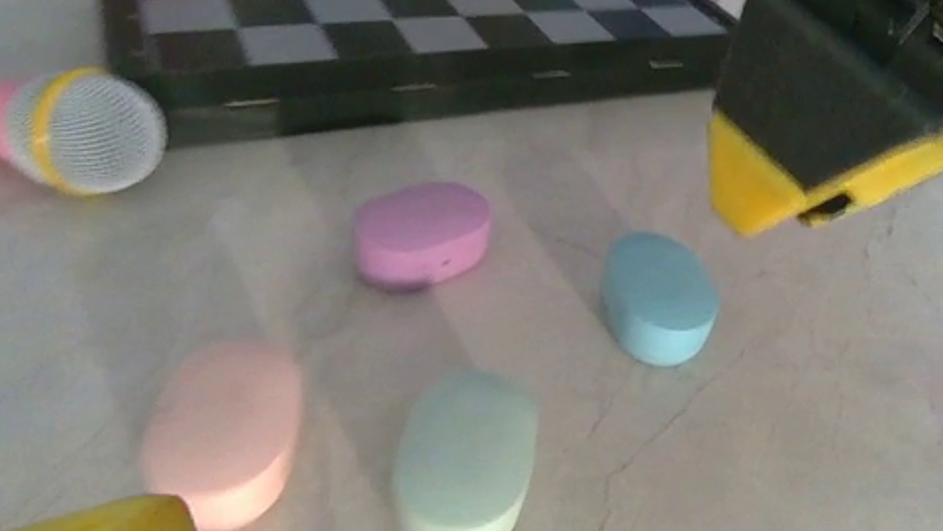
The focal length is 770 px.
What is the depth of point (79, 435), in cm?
24.2
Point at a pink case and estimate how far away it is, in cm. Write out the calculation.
Position in the image: (224, 432)
Opposite edges: (155, 406), (293, 461)
Apparent size = sqrt((293 - 155)^2 + (461 - 406)^2) = 149 px
True size ≈ 4.4 cm
Depth = focal length * true size / apparent size = 770 * 4.4 / 149 = 22.7 cm
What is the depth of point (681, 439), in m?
0.28
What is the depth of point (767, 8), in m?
0.20
